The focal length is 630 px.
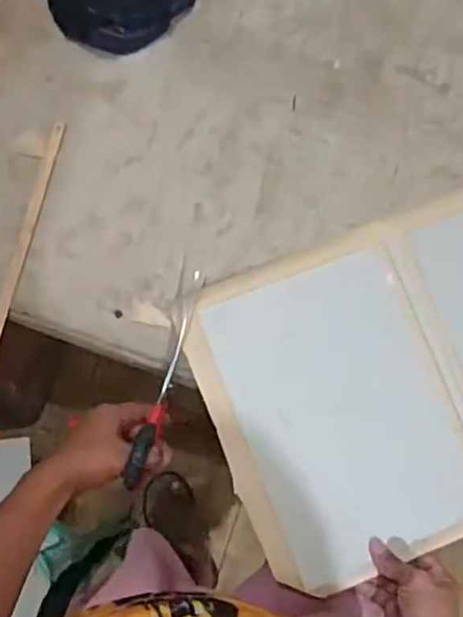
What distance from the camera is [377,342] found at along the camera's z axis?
0.772m

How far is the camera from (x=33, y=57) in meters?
0.711

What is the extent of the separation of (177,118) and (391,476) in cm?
48.5

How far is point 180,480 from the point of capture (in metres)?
1.402

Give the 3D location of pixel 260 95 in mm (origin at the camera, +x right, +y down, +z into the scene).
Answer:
(33, -236, 715)

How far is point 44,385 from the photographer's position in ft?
4.519

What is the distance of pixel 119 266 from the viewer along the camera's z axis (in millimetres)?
692

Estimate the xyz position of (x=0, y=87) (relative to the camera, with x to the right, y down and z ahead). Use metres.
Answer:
(-0.251, -0.240, 0.709)

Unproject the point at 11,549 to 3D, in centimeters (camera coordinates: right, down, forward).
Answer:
(-16.2, 17.9, 46.8)

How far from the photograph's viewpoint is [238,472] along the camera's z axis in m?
0.631

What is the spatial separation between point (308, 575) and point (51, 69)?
0.596 m

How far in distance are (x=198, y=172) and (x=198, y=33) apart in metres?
0.161

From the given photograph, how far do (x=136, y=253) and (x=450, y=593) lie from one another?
1.506 ft

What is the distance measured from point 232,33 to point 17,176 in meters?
0.288

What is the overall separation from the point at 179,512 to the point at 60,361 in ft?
1.384

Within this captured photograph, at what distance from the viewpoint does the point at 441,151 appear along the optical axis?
0.709 m

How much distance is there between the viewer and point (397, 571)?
58.4 cm

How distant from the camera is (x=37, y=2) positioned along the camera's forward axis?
2.356ft
